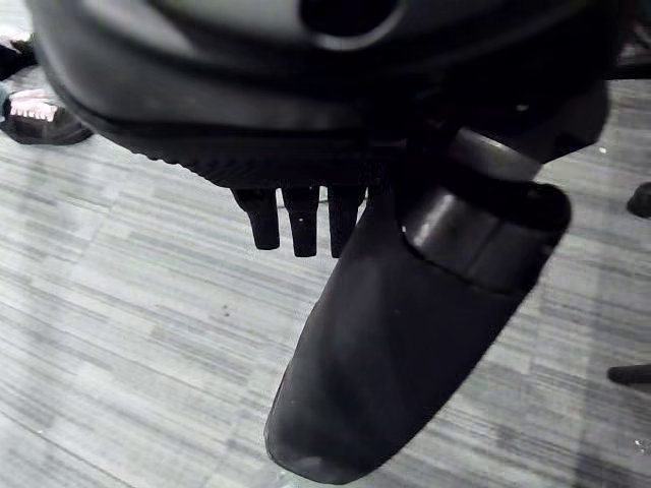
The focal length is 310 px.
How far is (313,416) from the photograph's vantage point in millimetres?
89

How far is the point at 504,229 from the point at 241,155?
0.049 meters

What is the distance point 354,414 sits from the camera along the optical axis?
0.259 feet

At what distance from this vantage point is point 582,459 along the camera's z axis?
1.895 feet

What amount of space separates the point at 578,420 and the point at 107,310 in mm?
1039

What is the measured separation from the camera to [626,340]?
634 millimetres

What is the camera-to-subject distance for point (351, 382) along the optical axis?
0.243ft

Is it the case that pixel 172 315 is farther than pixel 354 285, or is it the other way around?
pixel 172 315

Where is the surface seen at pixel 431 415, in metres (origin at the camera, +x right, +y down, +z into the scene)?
(0.025, 0.042, 0.083)

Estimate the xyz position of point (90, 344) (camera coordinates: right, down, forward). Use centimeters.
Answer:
(-57.3, 20.0, 70.8)

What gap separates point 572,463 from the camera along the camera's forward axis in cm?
57.7

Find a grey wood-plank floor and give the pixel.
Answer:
(123,336)

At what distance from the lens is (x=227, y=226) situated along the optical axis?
2.494 feet

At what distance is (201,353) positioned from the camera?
66.8 centimetres

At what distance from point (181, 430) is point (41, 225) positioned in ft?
2.223

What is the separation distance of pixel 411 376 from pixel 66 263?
3.297 feet

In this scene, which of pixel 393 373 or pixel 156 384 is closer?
pixel 393 373

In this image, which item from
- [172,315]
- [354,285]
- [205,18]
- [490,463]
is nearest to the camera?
[205,18]
